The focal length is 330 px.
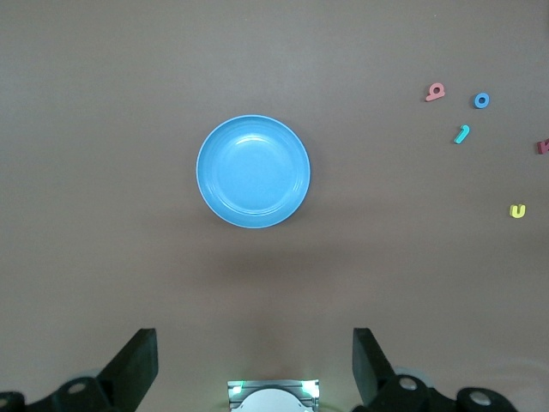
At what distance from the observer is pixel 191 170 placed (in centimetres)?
59.9

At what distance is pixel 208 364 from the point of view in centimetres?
69.5

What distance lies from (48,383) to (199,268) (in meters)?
0.431

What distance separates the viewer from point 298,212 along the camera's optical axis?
2.025 ft

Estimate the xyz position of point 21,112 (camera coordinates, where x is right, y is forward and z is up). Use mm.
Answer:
(-446, 574, 169)

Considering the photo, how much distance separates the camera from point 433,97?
56.5cm

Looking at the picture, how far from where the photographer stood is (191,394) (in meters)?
0.713

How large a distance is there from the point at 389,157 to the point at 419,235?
162mm

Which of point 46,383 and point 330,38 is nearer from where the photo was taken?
point 330,38

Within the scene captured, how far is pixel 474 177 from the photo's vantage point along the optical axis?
0.603 m

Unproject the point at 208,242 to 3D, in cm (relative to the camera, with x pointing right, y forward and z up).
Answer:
(-13.0, 63.1, -6.2)

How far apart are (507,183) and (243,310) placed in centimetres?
55.4

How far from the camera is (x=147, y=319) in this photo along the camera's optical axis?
0.670m

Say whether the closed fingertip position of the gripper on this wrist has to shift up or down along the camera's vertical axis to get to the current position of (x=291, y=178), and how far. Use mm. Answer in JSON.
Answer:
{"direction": "up", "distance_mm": 117}

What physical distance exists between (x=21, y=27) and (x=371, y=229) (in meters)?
0.691

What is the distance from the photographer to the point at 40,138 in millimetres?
585

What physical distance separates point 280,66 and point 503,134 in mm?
410

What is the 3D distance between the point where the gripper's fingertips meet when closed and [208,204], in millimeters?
441

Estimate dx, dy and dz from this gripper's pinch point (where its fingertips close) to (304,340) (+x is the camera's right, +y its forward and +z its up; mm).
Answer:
(66, 517, -206)

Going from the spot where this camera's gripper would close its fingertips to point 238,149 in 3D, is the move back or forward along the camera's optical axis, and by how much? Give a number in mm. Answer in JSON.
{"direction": "forward", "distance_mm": 420}

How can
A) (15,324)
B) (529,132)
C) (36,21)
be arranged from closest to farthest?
(36,21), (529,132), (15,324)

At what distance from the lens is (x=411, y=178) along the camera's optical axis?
0.603 metres

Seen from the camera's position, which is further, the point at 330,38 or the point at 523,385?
the point at 523,385

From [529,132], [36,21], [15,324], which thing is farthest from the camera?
[15,324]

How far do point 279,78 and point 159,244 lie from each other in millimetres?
373

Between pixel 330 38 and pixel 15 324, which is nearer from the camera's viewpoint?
pixel 330 38

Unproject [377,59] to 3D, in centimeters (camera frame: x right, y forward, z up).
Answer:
(16.8, 55.5, 25.2)
